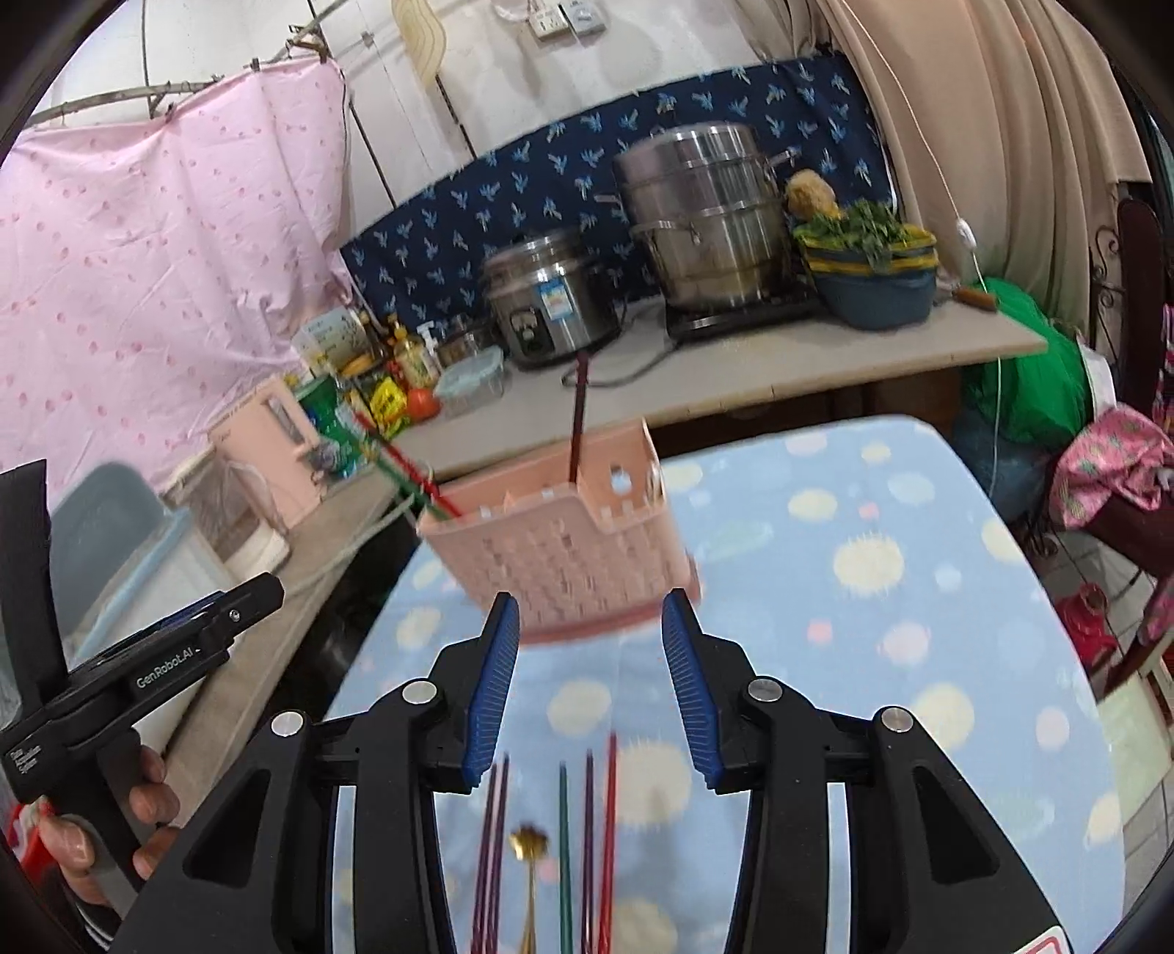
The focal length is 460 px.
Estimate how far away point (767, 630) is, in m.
0.311
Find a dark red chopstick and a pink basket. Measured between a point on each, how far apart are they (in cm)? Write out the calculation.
Dark red chopstick: at (588, 789), depth: about 26.1 cm
Pink basket: at (588, 558), depth: about 32.8 cm
Difference across the image: about 15.4 cm
Depth difference = 32.8 - 26.1 = 6.7 cm
Distance = sqrt(difference across the image^2 + depth difference^2) = sqrt(15.4^2 + 6.7^2) = 16.8 cm
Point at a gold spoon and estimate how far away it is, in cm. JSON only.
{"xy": [527, 842], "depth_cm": 23.3}
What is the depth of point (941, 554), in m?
0.287
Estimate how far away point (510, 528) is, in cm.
31.4
